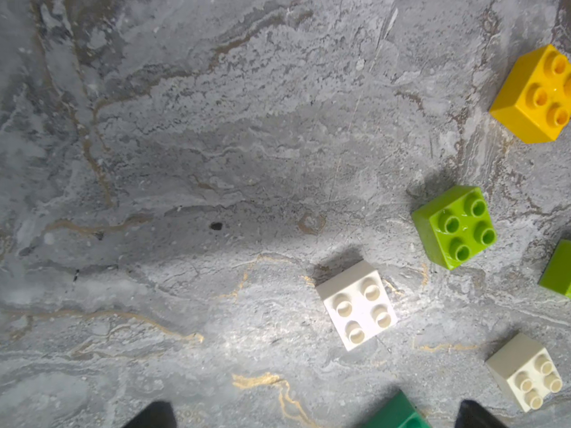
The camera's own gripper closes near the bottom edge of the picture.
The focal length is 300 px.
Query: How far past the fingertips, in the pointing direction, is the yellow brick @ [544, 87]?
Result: About 10.6 centimetres.
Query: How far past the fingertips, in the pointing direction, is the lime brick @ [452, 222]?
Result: About 8.4 centimetres.
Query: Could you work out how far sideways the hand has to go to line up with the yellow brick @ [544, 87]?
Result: 11.3 centimetres right, approximately.
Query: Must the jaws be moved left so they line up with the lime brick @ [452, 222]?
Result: Nope
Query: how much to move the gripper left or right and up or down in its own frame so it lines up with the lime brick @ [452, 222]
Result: Move the gripper 7.0 centimetres right and 3.1 centimetres up.
